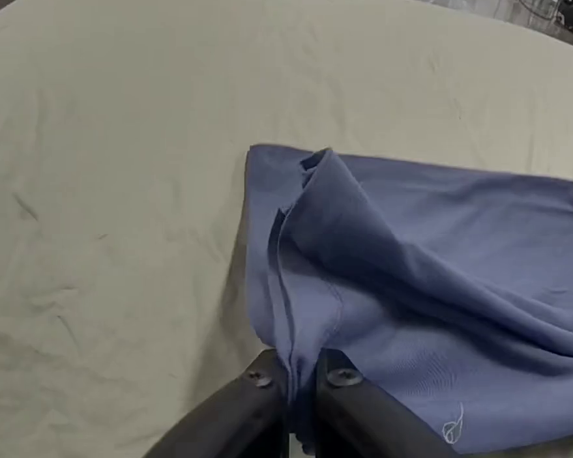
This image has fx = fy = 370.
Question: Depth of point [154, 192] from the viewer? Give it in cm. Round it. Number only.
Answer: 30

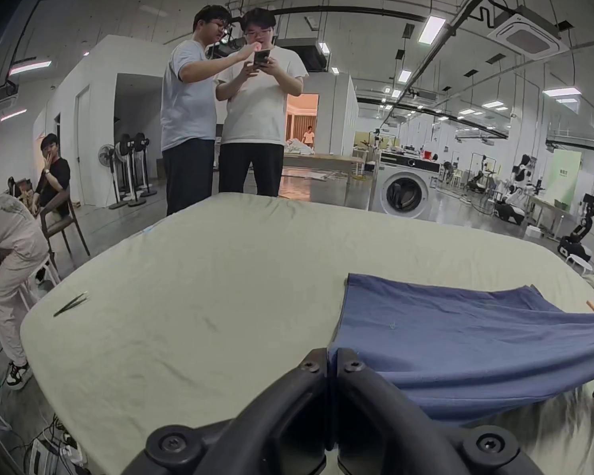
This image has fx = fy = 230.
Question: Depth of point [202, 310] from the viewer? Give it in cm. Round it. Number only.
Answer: 40

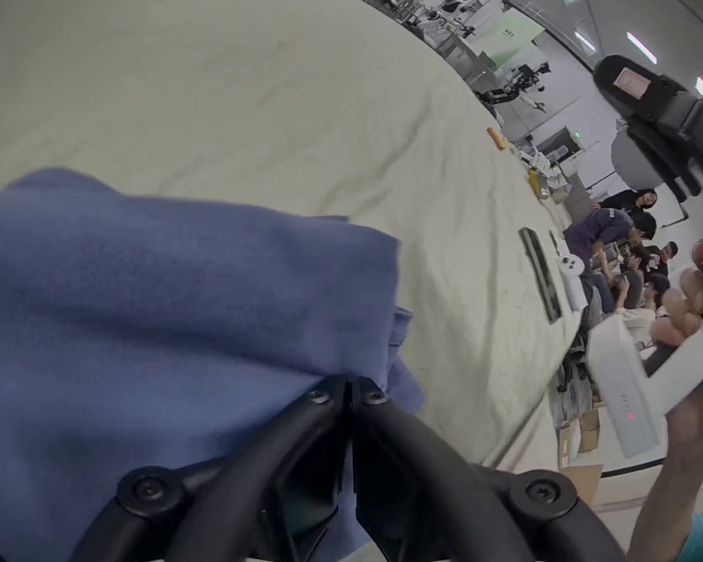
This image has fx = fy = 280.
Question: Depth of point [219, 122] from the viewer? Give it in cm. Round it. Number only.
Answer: 13

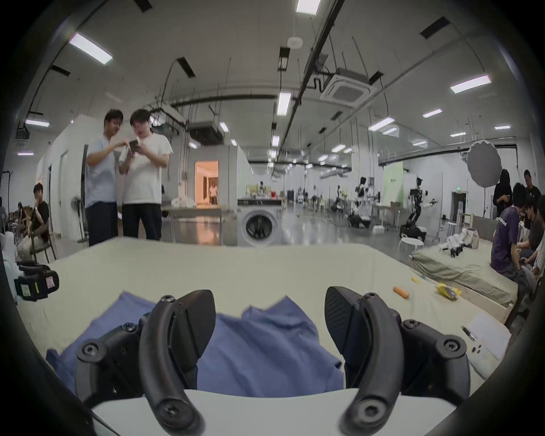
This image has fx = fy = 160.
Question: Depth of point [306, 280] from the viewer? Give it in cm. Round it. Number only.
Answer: 60

